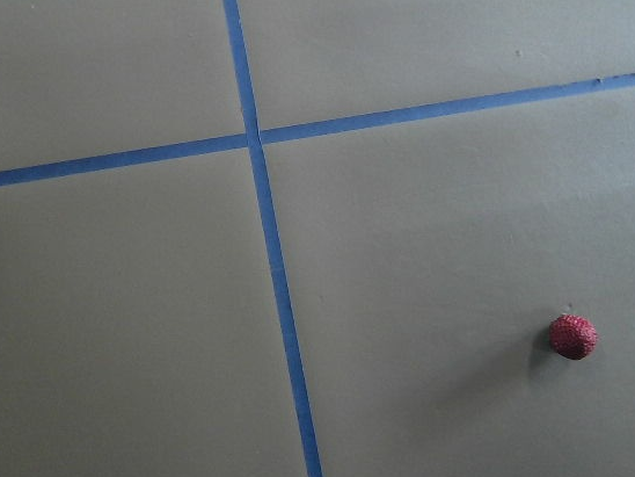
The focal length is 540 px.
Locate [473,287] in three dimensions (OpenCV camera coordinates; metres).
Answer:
(0.112, 0.035, 0.392)

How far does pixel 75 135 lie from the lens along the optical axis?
361 mm

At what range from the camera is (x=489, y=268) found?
395 mm

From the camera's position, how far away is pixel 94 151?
1.188ft

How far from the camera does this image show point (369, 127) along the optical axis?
38.9cm

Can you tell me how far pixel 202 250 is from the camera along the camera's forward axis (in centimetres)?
36.9

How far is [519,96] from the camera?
404 millimetres

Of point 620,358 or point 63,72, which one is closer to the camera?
point 63,72

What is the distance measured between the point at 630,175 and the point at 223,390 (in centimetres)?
33.9

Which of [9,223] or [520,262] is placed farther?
[520,262]

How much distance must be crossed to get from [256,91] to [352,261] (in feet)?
0.454

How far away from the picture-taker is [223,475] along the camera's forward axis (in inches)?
14.30

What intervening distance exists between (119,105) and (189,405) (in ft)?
0.690

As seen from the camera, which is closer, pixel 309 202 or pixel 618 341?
pixel 309 202

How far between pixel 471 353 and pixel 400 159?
0.147 m

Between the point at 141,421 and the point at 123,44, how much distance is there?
257 millimetres

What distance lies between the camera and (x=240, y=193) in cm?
37.4

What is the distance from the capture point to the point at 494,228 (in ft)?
1.301

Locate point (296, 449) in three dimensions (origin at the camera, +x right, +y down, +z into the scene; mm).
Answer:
(-15, 145, 371)

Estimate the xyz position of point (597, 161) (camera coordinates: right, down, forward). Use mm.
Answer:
(209, -57, 409)

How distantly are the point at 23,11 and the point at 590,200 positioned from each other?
0.426 metres
